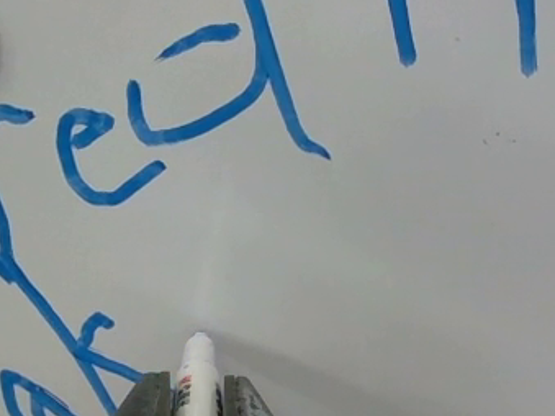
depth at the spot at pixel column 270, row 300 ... 7.2 inches.
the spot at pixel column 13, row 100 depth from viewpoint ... 6.6 inches.
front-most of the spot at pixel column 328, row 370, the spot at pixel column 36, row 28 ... The spot at pixel column 36, row 28.
